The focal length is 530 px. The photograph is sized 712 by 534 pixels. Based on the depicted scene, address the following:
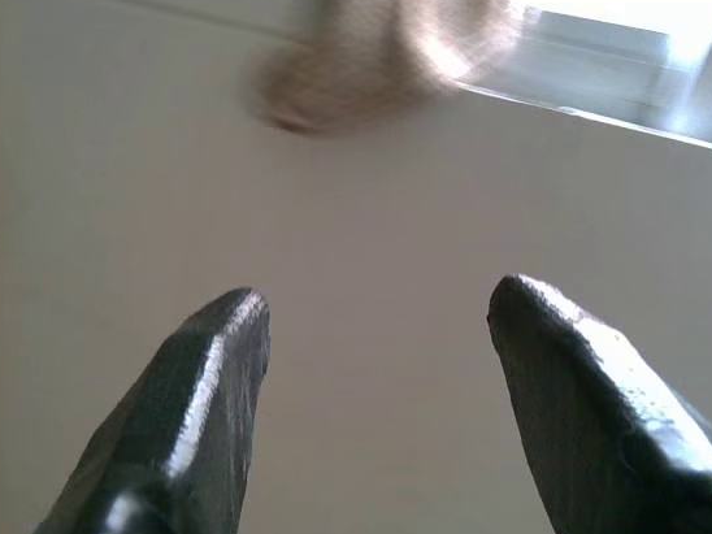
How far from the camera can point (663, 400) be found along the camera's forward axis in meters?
0.064

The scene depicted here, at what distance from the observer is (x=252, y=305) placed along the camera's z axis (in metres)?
0.094

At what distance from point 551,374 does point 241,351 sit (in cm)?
4.6

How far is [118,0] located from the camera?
12.36 inches

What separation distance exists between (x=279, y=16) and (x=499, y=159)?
137 millimetres

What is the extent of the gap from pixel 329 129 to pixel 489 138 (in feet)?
0.273

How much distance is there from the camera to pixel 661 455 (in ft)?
0.192

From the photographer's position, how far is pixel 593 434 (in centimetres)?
6.6

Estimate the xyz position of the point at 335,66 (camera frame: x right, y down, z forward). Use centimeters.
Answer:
(-0.9, -8.9, 23.5)

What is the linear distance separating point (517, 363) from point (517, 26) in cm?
23.5

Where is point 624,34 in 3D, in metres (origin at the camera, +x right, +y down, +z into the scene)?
(0.144, -0.125, 0.289)

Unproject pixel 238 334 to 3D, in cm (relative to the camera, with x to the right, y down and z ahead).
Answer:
(-1.8, 1.0, 8.0)

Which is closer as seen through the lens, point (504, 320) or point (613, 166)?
point (504, 320)

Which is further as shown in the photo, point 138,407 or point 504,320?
point 504,320

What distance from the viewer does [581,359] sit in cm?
7.1

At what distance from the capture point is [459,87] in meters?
0.252

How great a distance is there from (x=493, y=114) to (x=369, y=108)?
0.194 ft

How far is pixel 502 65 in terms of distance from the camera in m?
0.244

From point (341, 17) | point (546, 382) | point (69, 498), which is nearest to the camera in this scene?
point (69, 498)

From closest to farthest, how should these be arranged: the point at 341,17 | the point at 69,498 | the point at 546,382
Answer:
the point at 69,498
the point at 546,382
the point at 341,17

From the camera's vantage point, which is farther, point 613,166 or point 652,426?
point 613,166

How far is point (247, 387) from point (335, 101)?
7.22 inches

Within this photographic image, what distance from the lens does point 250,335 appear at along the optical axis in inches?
3.47
